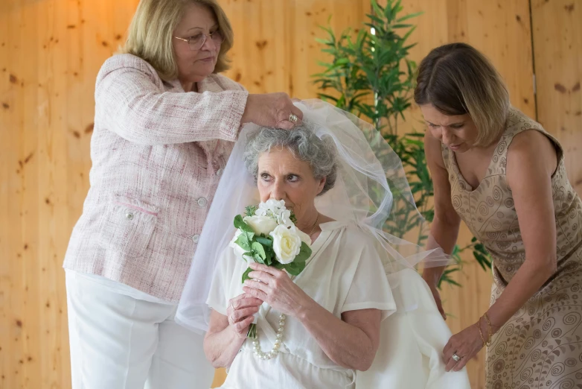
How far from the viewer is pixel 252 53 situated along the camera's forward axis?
448 centimetres

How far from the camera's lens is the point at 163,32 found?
2232mm

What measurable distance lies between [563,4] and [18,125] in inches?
137

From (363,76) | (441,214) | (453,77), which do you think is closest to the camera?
(453,77)

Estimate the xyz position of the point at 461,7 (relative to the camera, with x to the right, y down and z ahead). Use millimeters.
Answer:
(1145, -1254, 4309)

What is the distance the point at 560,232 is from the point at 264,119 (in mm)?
1033

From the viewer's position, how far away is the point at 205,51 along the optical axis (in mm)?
2314

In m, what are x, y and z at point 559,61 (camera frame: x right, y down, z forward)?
(1.65, -0.82, 3.96)

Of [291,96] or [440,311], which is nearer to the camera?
[440,311]

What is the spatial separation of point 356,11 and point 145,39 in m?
2.77

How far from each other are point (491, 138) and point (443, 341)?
657mm

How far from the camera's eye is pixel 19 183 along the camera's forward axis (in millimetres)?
4121

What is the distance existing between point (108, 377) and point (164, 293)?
33 cm

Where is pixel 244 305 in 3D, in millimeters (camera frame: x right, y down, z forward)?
(-132, 316, 1824)

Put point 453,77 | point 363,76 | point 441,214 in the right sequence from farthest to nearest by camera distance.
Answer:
1. point 363,76
2. point 441,214
3. point 453,77

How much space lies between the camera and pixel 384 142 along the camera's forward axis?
7.04 ft

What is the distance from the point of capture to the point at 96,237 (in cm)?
213

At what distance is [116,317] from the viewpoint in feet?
7.02

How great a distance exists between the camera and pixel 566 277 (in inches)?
81.6

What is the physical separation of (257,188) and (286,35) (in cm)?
263

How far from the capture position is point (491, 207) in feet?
6.95

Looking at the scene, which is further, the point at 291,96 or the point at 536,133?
the point at 291,96

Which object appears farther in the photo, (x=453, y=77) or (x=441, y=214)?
(x=441, y=214)
